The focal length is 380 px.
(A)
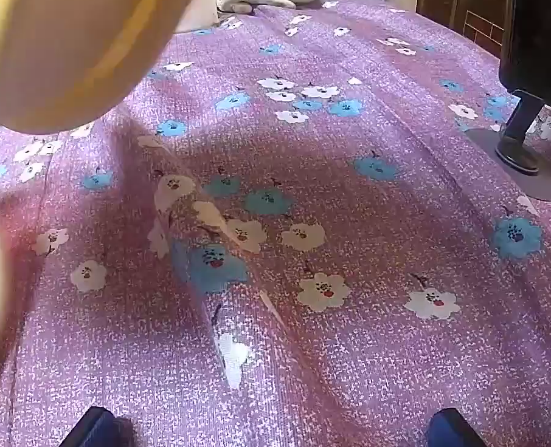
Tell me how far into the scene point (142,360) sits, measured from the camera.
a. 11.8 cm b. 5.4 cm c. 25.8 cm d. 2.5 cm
a
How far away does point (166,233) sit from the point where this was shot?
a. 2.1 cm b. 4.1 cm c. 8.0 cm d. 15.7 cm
d
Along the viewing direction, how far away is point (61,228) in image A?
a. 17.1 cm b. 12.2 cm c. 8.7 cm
a
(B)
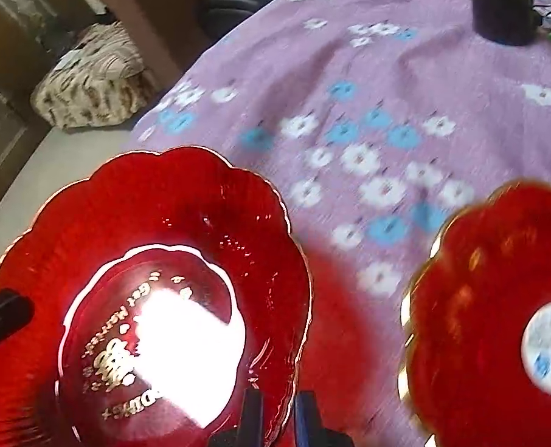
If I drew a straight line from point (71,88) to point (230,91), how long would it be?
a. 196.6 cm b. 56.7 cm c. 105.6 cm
a
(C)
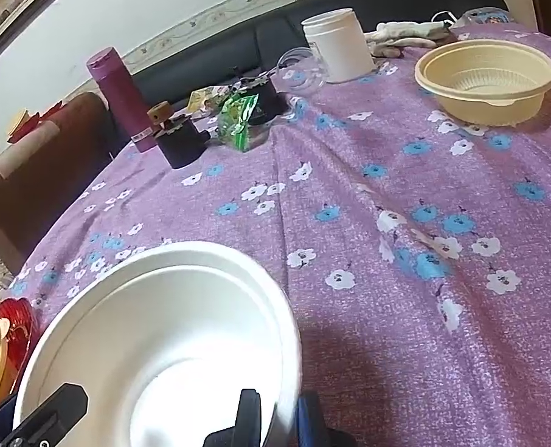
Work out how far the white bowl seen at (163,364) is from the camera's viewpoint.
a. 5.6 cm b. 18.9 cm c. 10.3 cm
b
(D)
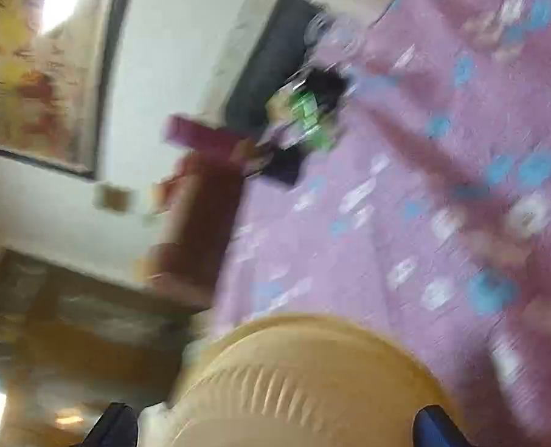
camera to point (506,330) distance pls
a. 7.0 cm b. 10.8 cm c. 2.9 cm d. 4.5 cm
b
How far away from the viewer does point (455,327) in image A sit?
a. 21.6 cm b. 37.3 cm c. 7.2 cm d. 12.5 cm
d
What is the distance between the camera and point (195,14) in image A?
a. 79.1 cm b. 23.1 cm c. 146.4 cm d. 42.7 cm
d
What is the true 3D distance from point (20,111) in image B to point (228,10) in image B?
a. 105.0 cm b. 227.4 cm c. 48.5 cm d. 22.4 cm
b
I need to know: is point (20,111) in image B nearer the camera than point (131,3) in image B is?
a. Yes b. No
b
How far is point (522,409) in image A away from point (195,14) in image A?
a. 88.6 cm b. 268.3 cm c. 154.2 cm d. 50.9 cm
d
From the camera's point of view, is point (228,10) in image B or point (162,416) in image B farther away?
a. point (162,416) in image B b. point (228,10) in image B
b
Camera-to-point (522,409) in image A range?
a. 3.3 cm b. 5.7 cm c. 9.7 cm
c
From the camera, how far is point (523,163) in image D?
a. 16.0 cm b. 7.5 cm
a
